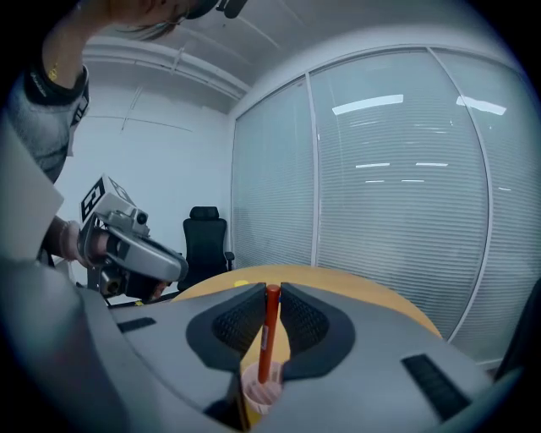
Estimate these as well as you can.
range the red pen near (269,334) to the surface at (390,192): 854 mm.
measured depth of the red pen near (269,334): 95 mm.
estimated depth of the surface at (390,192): 562 mm.
